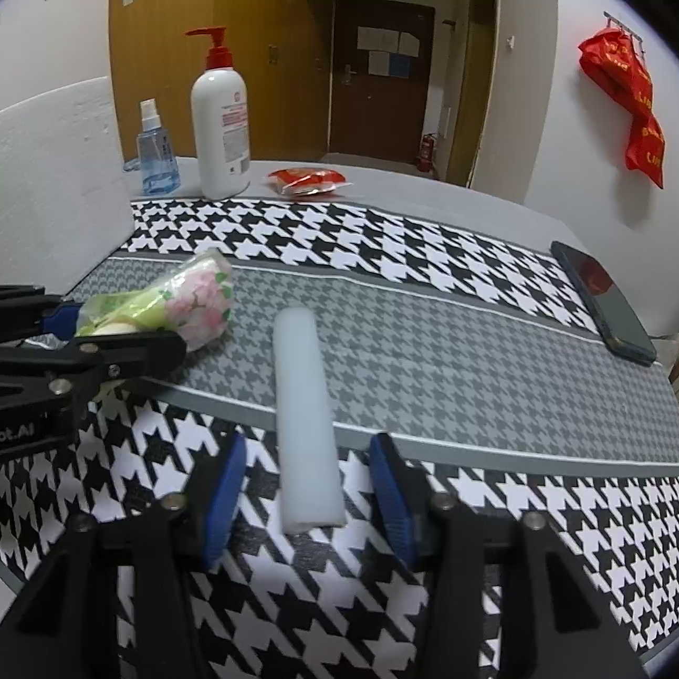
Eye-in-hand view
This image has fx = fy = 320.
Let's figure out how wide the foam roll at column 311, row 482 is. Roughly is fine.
about 2 cm
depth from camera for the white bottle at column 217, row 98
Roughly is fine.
about 22 cm
